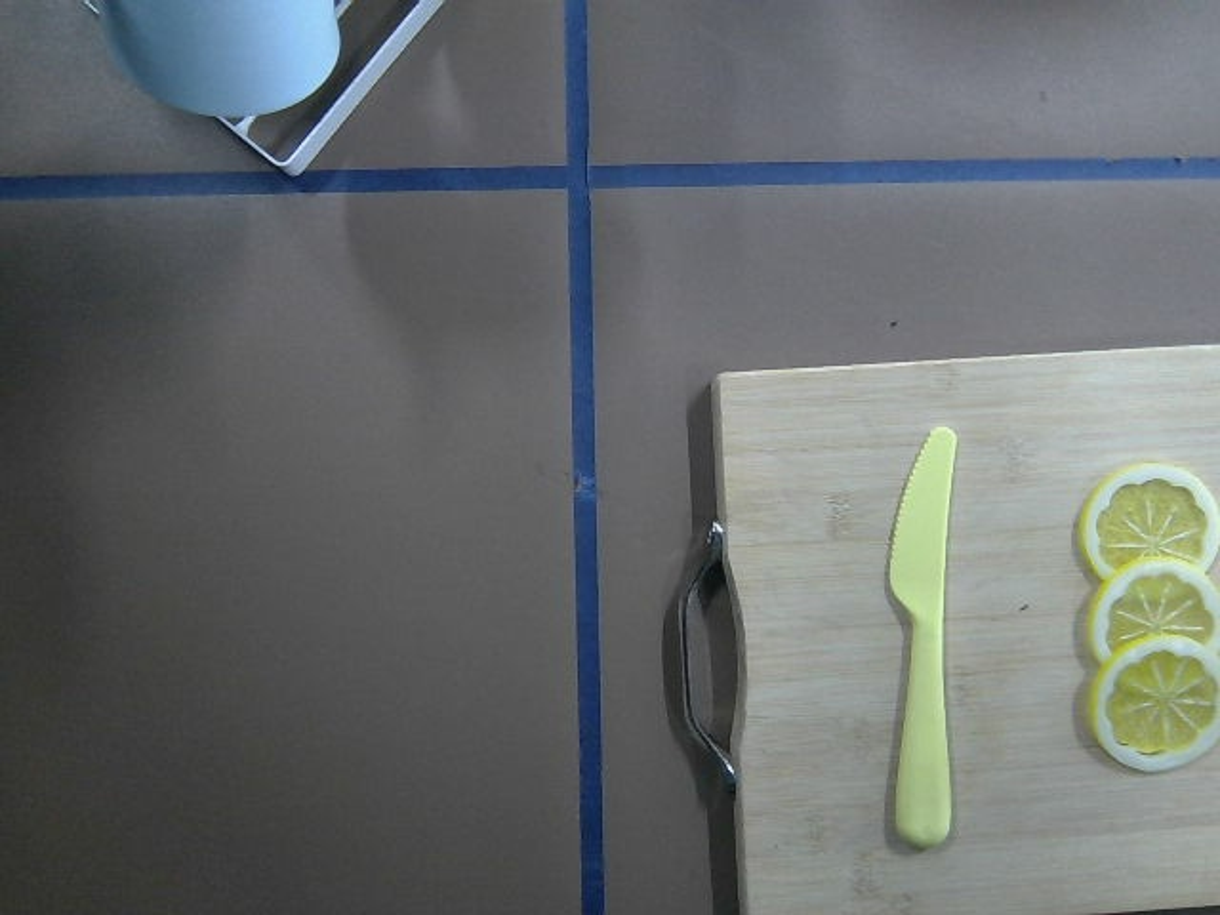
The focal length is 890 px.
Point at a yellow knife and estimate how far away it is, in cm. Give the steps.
Location: (921, 525)
Endpoints: (917, 845), (923, 445)
Size in the image = √((923 - 917)² + (845 - 445)²) = 400 px
True size ≈ 16.5 cm
Distance from the camera = focal length · true size / size in the image = 890 · 16.5 / 400 = 36.7 cm
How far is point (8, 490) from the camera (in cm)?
36.9
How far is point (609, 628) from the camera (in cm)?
37.8
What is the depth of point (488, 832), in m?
0.374
